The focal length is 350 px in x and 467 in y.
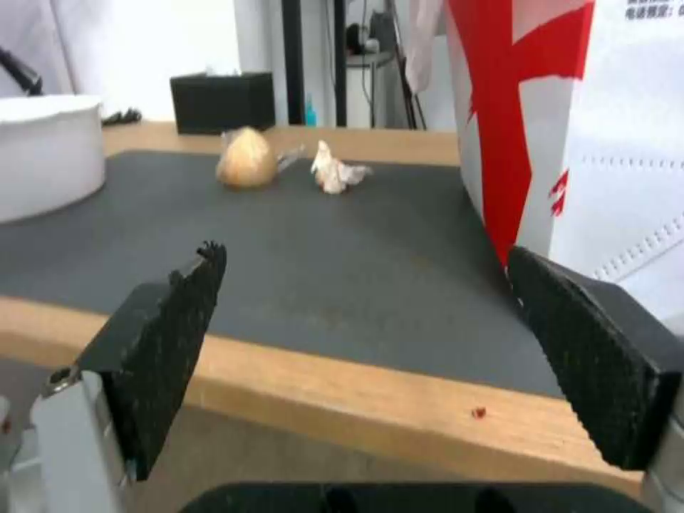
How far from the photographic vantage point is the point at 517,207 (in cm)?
25.4

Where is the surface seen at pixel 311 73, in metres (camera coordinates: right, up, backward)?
(-0.118, 0.500, -1.294)

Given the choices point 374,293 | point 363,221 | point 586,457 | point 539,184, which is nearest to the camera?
point 586,457

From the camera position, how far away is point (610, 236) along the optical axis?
0.226 meters

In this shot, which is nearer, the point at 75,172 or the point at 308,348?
the point at 308,348

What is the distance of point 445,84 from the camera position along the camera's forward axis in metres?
2.703

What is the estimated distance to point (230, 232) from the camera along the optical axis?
1.312 ft

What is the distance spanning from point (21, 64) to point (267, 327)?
3.173 feet

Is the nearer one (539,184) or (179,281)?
(179,281)

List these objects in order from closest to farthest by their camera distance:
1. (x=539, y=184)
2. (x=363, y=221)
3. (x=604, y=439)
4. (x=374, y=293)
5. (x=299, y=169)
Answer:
(x=604, y=439)
(x=539, y=184)
(x=374, y=293)
(x=363, y=221)
(x=299, y=169)

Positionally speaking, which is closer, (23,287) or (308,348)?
(308,348)

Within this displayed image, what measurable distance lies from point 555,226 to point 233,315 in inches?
9.62

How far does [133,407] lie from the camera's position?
0.075m

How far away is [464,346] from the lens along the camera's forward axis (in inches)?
9.75

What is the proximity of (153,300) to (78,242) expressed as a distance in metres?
0.393

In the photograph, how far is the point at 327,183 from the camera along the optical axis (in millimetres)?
472

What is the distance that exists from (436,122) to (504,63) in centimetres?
276.3

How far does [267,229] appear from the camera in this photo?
0.404m

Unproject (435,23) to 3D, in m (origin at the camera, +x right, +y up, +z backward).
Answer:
(0.077, 0.142, -0.288)

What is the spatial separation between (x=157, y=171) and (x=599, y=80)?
610 millimetres

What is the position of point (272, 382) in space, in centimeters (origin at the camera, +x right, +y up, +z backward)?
(-4.7, -6.6, -23.4)

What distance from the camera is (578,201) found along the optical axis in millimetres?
224

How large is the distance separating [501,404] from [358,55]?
6.316ft
